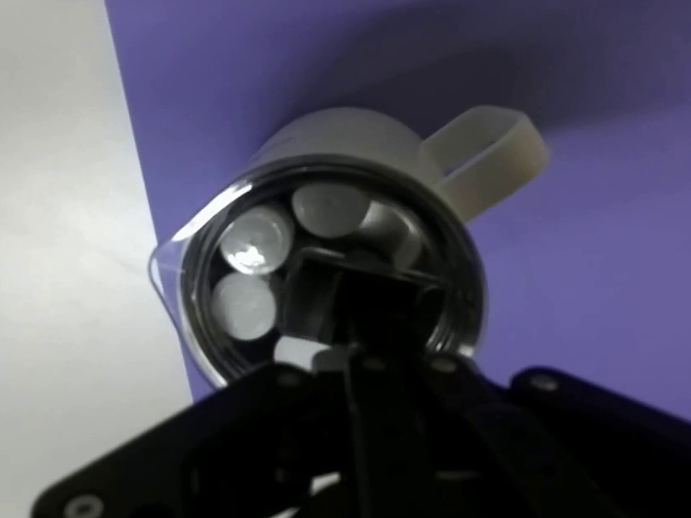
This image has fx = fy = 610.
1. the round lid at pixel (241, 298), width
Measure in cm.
2.0 centimetres.
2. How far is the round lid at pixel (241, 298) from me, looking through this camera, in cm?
18.2 centimetres.
